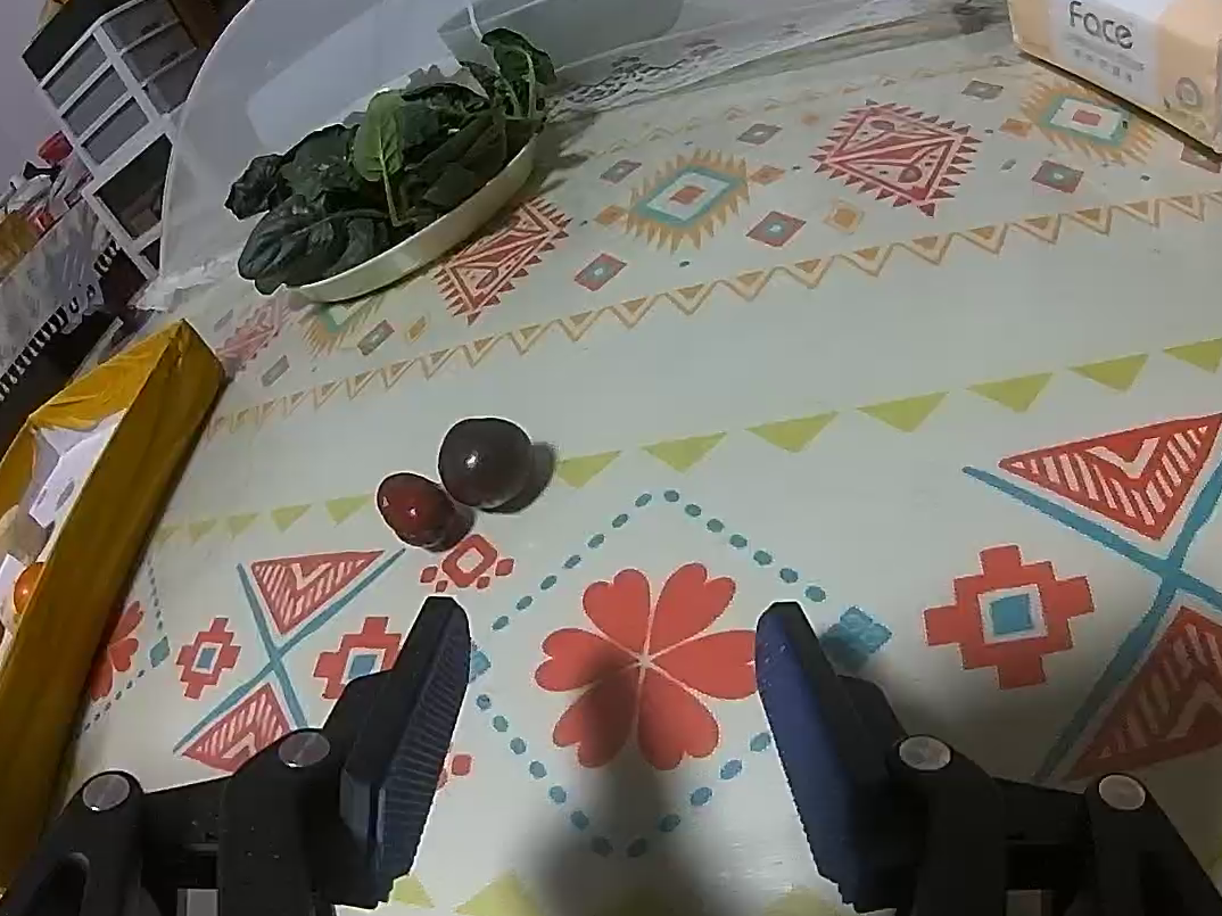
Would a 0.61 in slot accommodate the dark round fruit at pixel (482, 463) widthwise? no
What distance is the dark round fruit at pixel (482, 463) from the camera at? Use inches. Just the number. 7.6
